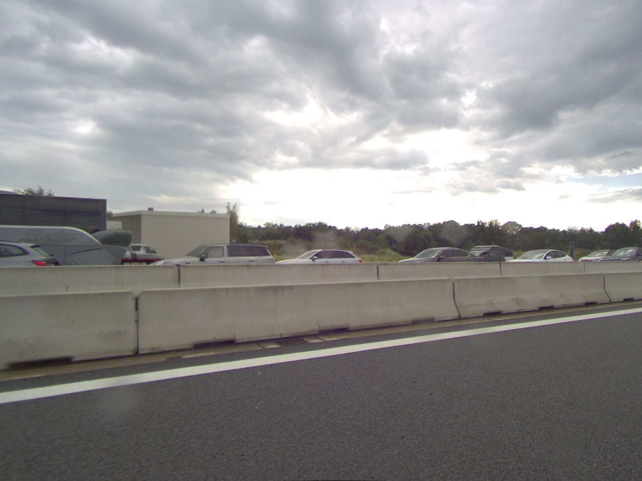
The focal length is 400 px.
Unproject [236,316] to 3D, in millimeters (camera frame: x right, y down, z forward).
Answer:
(-1285, 1114, 6112)

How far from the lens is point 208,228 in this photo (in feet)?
78.1

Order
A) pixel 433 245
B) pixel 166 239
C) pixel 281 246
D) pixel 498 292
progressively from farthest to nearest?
pixel 433 245 → pixel 281 246 → pixel 166 239 → pixel 498 292

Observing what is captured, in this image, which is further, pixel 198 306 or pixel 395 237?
pixel 395 237

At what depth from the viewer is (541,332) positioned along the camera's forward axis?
6783 mm

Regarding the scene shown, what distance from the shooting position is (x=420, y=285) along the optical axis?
7.90m

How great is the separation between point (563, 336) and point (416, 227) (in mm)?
67805

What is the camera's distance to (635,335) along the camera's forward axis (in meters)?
6.40

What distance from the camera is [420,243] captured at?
232 feet

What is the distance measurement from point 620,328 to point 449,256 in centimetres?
743

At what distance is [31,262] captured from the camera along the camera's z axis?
10.3 meters

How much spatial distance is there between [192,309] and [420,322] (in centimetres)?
420

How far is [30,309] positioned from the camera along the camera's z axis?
4.95 m

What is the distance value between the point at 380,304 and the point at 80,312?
4717 mm

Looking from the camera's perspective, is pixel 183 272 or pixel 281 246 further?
pixel 281 246

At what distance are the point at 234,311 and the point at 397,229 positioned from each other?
6805cm

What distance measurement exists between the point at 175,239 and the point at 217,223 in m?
2.55

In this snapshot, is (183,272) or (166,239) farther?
(166,239)

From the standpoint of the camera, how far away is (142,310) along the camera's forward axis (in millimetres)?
5540

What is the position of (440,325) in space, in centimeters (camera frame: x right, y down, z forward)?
(224, 153, 728)

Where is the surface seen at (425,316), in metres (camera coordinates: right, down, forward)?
(2.10, 1.47, 7.85)

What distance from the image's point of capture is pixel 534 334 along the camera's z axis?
6.84 metres

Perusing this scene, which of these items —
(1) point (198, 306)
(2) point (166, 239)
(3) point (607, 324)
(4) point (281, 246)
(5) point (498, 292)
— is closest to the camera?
(1) point (198, 306)
